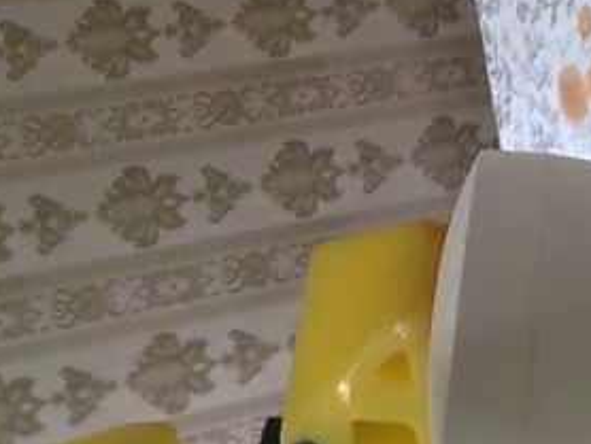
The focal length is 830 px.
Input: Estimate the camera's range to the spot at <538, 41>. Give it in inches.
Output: 22.0 in
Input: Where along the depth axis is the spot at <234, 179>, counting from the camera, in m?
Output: 0.732 m
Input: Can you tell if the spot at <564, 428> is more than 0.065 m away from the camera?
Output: yes
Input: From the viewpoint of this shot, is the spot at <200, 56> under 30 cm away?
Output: no
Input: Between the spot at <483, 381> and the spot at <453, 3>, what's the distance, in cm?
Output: 70.2 cm
